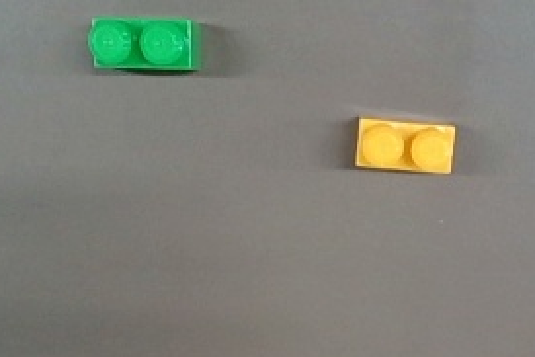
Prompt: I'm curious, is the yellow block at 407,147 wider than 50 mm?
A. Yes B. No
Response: B

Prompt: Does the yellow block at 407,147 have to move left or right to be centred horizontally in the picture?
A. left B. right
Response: A

